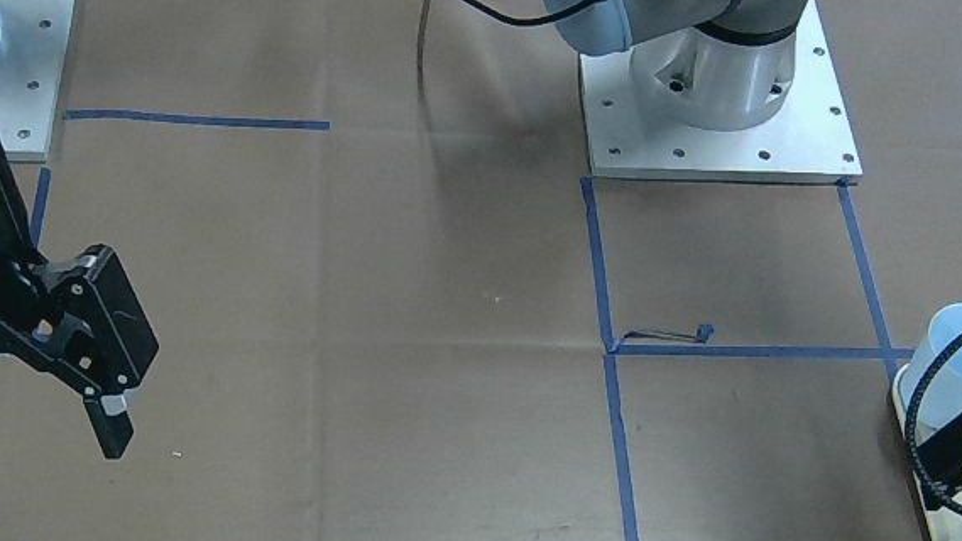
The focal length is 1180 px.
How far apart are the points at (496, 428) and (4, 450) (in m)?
0.384
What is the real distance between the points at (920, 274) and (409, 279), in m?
0.450
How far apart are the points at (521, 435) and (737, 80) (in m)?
0.404
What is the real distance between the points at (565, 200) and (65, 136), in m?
0.459
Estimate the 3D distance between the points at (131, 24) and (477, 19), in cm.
33.6
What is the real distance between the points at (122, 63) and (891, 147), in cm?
73.2
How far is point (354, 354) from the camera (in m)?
0.961
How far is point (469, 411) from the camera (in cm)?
94.5
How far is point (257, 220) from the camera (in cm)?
103.1
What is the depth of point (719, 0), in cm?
95.6
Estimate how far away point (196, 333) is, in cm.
97.1
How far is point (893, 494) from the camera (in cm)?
92.6
